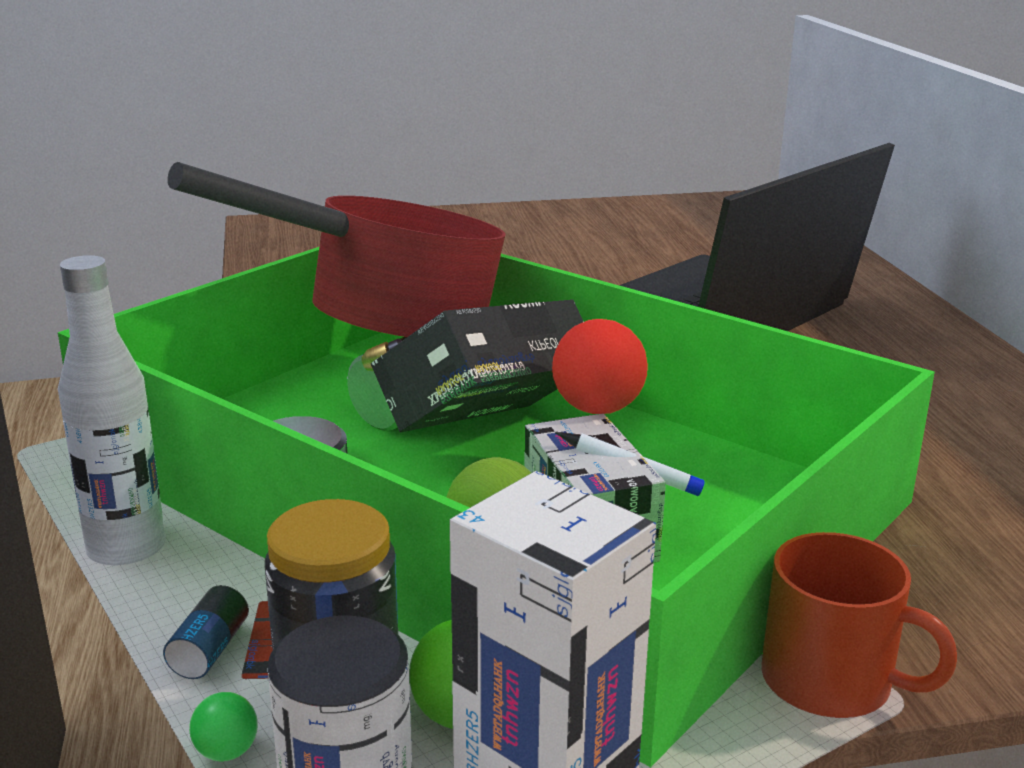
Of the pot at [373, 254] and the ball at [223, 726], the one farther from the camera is the pot.
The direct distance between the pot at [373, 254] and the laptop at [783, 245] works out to 18 in.
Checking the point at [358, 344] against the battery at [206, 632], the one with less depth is the battery at [206, 632].
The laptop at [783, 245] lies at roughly 48 in from the camera.
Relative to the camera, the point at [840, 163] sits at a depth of 48 in.
